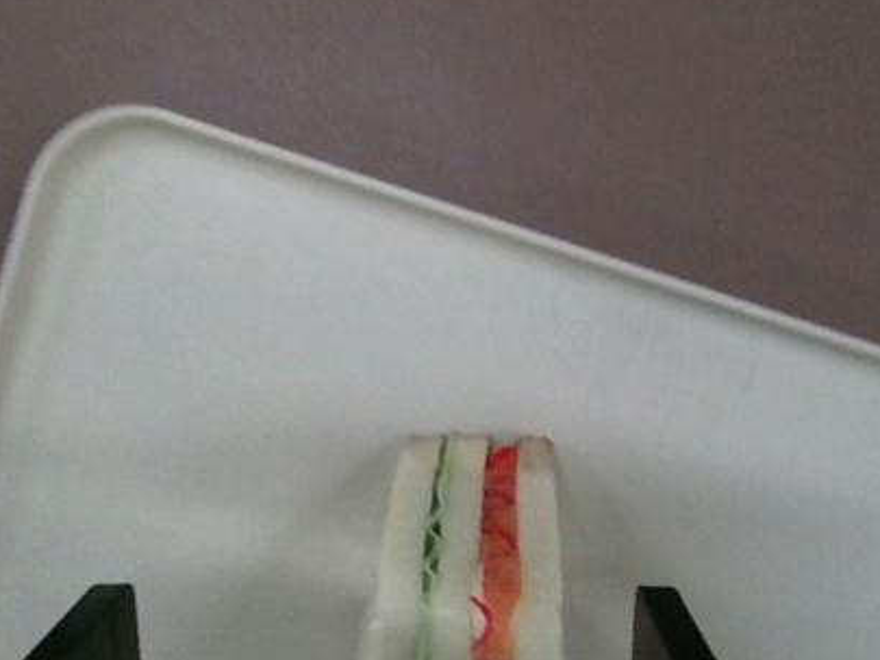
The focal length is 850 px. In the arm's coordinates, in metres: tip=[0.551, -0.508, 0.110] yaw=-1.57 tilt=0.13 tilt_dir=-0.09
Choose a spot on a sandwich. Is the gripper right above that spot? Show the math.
Sandwich: at (466, 654)
Where the gripper would land: (407, 509)
Gap right in the image ~ 0.015 m
Gap up in the image ~ -0.024 m
Image right, in the arm's axes = (cos(yaw), sin(yaw)) = (cos(-1.57), sin(-1.57)) = (0.001, -1.000)
Image up, in the arm's axes = (-sin(yaw), cos(yaw)) = (1.000, 0.001)
Move = gap right * image right + gap up * image up = 0.015 * (0.001, -1.000) + (-0.024) * (1.000, 0.001) = (-0.024, -0.015) m
Target = tip + move = (0.551, -0.508) + (-0.024, -0.015) = (0.527, -0.523) m
Distance to move = sqrt((-0.024)**2 + (-0.015)**2) = 0.028 m
Lined up (within 0.02 m)? 0.028 >= 0.02, so no
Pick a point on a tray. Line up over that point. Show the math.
Tray: at (168, 361)
Where the gripper would land: (407, 509)
Gap right in the image ~ -0.077 m
Gap up in the image ~ 0.039 m
Image right, in the arm's axes = (cos(yaw), sin(yaw)) = (cos(-1.57), sin(-1.57)) = (0.001, -1.000)
Image up, in the arm's axes = (-sin(yaw), cos(yaw)) = (1.000, 0.001)
Move = gap right * image right + gap up * image up = -0.077 * (0.001, -1.000) + 0.039 * (1.000, 0.001) = (0.039, 0.077) m
Target = tip + move = (0.551, -0.508) + (0.039, 0.077) = (0.590, -0.431) m
Distance to move = sqrt(0.039**2 + 0.077**2) = 0.086 m
Already lined up (within 0.02 m)? 0.086 >= 0.02, so no
